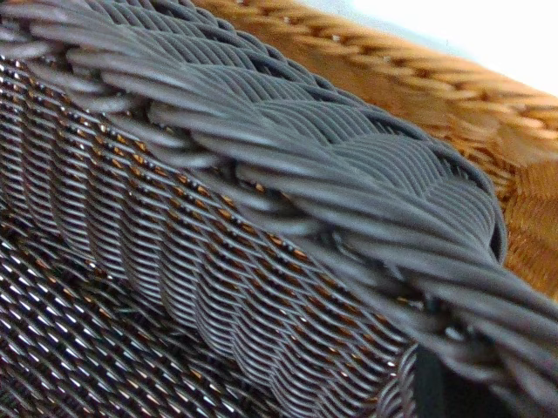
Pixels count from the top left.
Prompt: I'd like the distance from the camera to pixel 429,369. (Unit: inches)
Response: approximately 4.0 inches

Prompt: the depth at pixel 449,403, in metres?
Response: approximately 0.091 metres

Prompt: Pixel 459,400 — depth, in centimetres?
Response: approximately 9.3 centimetres

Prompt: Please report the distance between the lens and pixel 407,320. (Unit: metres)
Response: approximately 0.106 metres

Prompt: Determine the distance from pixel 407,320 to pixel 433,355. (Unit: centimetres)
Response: approximately 0.8 centimetres

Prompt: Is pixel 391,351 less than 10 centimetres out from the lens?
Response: no

